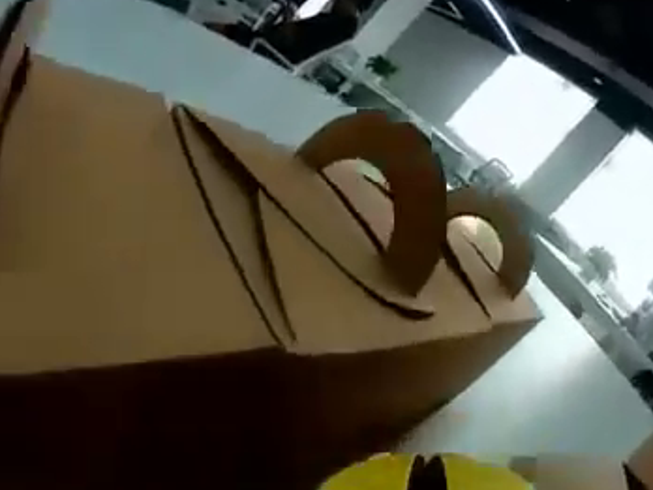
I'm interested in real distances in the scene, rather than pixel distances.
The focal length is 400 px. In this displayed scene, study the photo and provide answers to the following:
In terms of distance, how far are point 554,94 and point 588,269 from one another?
110.73 inches

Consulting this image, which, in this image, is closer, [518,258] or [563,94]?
[518,258]

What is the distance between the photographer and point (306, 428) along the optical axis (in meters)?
0.09

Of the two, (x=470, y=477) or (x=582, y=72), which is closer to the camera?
(x=470, y=477)

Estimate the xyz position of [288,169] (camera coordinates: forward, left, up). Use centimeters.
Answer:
(11.8, 1.2, 2.2)

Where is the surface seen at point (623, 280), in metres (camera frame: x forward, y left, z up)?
(3.539, -3.303, -0.358)

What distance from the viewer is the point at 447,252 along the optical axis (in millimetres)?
162

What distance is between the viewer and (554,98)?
14.075 ft

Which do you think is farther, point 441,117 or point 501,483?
point 441,117

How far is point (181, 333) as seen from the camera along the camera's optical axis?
0.173ft

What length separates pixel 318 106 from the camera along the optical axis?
753 millimetres

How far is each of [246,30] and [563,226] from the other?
13.051 feet

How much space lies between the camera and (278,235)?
3.42 inches

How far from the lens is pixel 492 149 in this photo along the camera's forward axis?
4.76m

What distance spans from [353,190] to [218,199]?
0.07 m

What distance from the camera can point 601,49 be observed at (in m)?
3.10

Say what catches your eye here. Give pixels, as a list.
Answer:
- paper box (143, 261)

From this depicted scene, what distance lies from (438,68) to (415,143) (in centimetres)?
614.3
